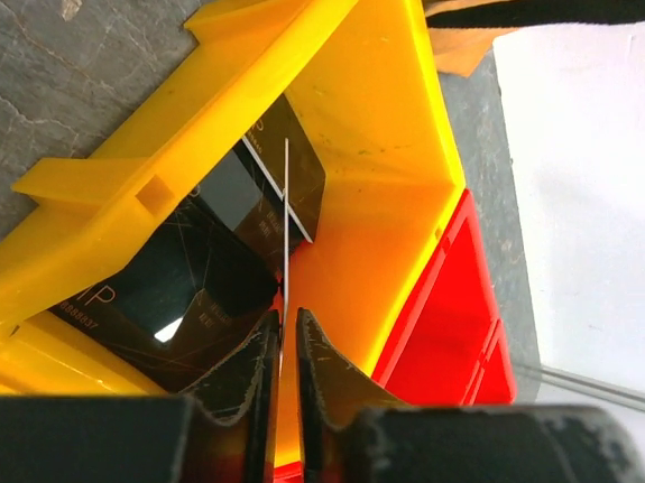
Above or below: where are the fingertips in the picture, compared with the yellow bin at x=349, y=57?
In the picture, the fingertips are below the yellow bin at x=349, y=57.
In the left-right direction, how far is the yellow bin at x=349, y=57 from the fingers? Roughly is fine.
25 mm right, more or less.
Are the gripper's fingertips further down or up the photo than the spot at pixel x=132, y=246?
The gripper's fingertips are further down in the photo.
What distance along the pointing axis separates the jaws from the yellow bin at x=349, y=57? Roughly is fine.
Approximately 93 mm.
